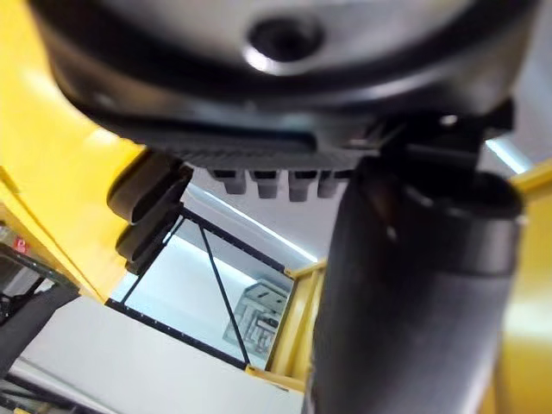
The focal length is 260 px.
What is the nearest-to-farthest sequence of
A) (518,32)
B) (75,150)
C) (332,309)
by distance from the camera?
(518,32) < (332,309) < (75,150)

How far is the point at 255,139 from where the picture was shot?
0.055 meters

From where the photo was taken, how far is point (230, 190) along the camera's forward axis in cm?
12.0

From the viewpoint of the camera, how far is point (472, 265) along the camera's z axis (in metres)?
0.043

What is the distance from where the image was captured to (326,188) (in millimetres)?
116

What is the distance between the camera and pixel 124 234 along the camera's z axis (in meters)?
0.657

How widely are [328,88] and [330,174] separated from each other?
0.059 metres

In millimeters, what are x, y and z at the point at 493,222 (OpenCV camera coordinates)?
(33, 0, 41)

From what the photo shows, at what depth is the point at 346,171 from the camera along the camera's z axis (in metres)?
0.100

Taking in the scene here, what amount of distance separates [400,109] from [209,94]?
35 millimetres

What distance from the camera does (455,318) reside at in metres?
0.046

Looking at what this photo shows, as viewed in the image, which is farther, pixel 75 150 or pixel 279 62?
pixel 75 150

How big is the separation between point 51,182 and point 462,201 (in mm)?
371

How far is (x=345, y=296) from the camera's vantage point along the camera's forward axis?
0.193 ft

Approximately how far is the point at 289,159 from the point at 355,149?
0.060 ft

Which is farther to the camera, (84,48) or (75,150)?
(75,150)

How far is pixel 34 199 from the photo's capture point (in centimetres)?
26.9

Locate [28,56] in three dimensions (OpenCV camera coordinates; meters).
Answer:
(-0.173, -0.112, 0.168)

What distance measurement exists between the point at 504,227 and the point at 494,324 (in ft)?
0.061

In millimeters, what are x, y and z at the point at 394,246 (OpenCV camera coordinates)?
(20, 4, 47)

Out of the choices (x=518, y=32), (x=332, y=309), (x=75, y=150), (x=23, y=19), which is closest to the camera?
(x=518, y=32)

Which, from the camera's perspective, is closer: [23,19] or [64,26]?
[64,26]

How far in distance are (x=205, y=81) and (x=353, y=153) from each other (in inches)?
1.41
